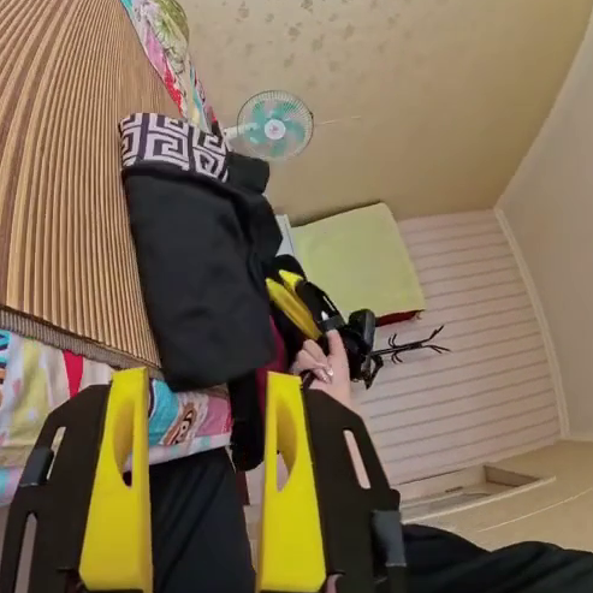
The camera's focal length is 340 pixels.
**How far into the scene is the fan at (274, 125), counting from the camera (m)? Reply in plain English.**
The depth is 2.08 metres.

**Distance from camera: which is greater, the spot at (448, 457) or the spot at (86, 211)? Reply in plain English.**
The spot at (448, 457) lies farther out.

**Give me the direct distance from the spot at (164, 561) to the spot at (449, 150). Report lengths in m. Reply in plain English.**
It's about 3.69 metres.

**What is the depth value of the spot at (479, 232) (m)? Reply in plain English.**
Approximately 3.91 metres.

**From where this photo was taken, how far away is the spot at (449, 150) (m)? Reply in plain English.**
Approximately 3.11 metres.

